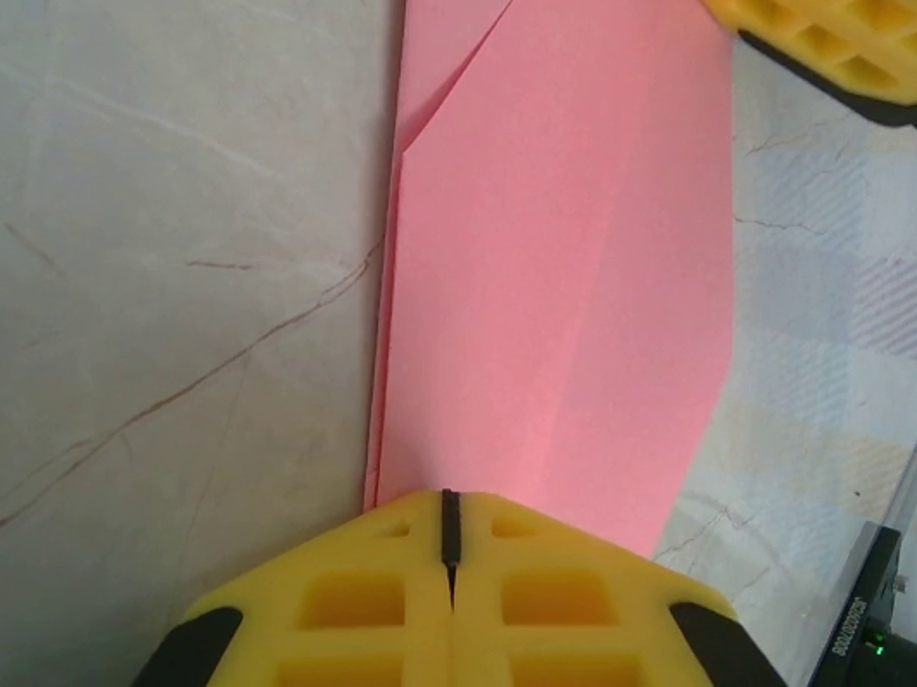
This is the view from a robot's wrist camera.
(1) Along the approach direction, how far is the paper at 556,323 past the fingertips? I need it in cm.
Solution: 2.8 centimetres in the pointing direction.
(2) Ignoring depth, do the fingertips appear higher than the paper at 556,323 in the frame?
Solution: No.
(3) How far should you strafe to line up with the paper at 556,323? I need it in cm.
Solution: About 1.7 centimetres to the right, I think.
